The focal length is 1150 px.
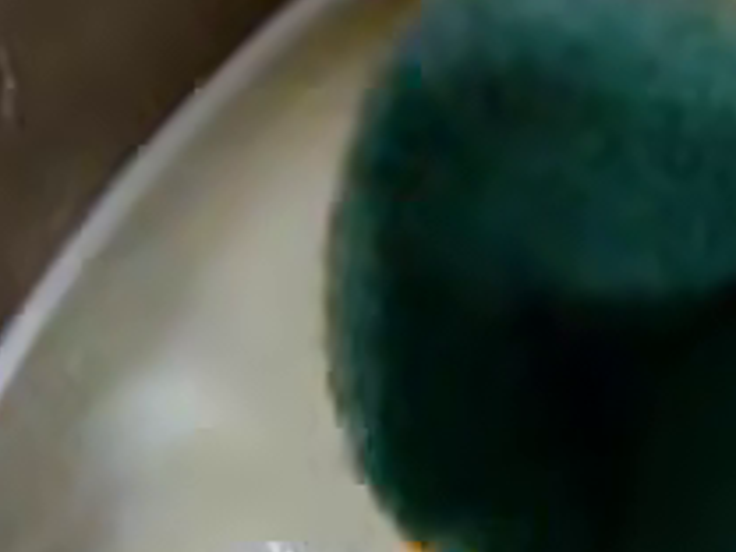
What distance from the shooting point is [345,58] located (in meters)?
0.08

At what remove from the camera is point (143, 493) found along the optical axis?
3.91 inches

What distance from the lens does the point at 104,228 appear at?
0.291ft

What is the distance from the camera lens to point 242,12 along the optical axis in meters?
0.08

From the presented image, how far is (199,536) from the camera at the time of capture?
3.97 inches

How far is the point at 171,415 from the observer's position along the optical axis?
96mm

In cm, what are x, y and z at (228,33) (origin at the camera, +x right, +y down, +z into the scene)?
(-0.9, -1.7, 8.5)

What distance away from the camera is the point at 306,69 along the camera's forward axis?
0.08 meters

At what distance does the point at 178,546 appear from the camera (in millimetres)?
101

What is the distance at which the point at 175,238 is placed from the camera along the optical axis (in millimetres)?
89
